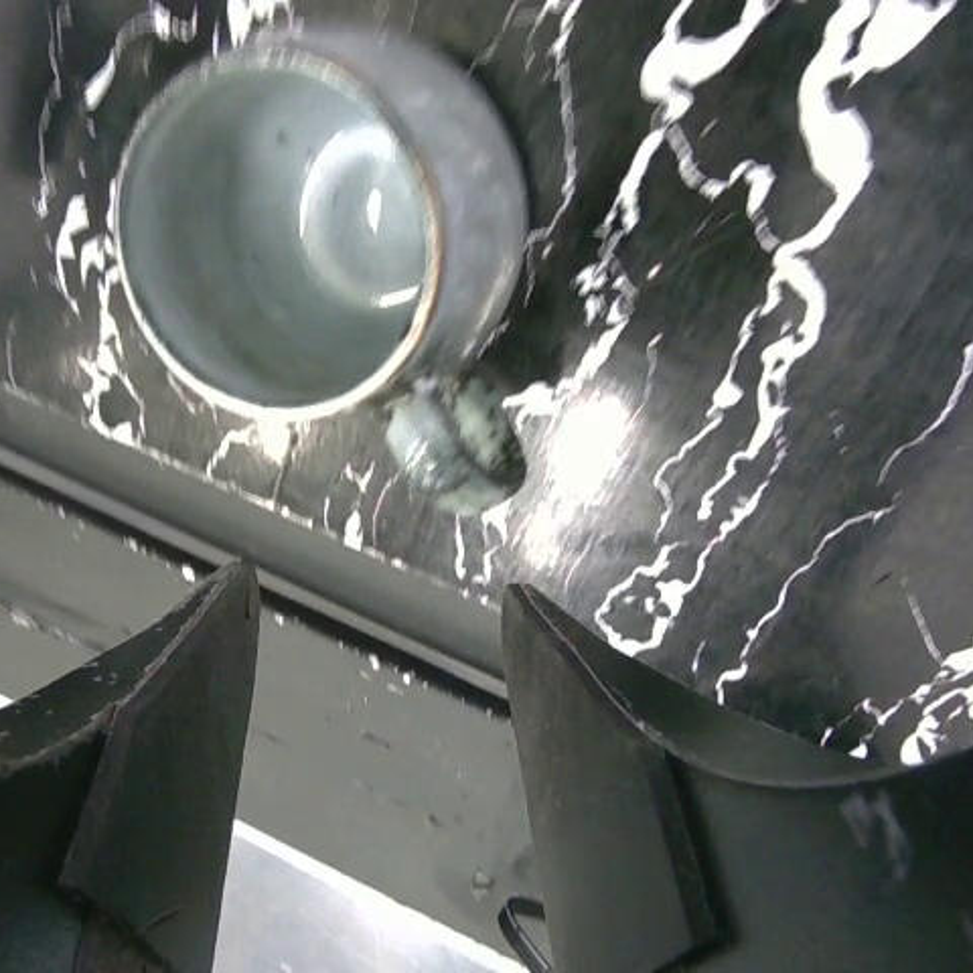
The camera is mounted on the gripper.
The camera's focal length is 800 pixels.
measured depth of the mug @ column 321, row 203: 0.254 m
left or right from the jaws to the mug: left
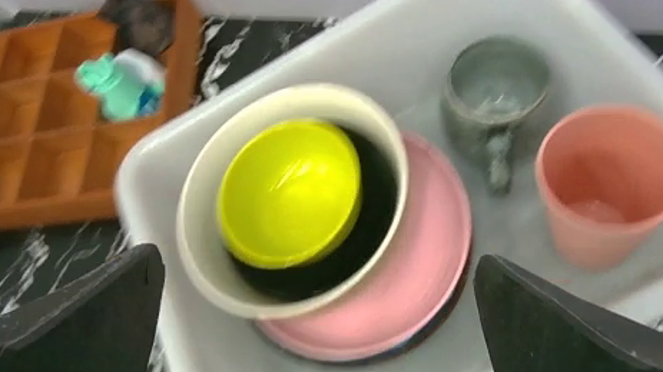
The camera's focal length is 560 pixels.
measured depth of the pink plate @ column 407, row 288: 0.426 m
left or right from the jaws to the small yellow bowl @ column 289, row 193: left
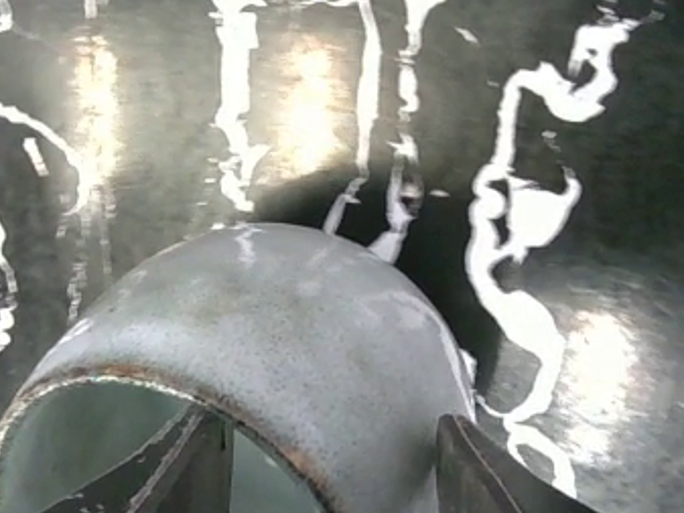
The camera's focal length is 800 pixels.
measured depth of the mug: 0.140 m
